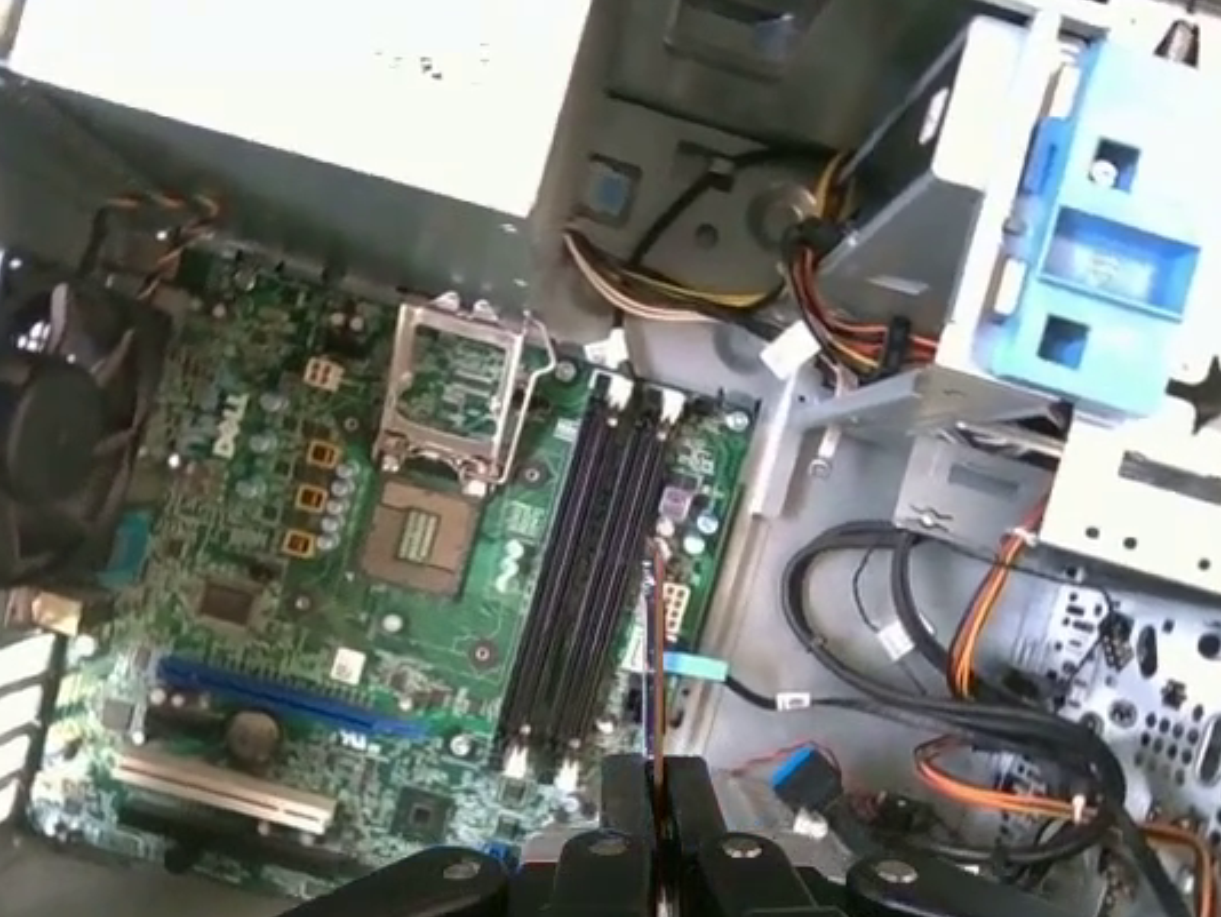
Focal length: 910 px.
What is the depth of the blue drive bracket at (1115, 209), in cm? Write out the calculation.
True size ≈ 8.2 cm
Opposite edges: (1061, 394), (1159, 60)
Size in pixels = √((1159 − 1061)² + (394 − 60)²) = 348 px
Depth = focal length × true size / size in pixels = 910 × 8.2 / 348 = 21.4 cm
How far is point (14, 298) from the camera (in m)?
0.224
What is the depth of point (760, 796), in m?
0.363
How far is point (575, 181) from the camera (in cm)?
32.6
